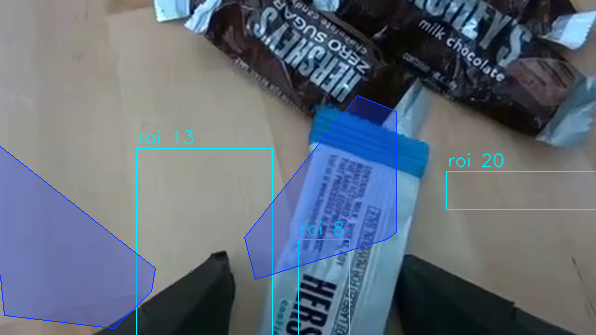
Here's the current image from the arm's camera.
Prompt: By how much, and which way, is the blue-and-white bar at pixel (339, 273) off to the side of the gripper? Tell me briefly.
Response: From here, 0.005m right.

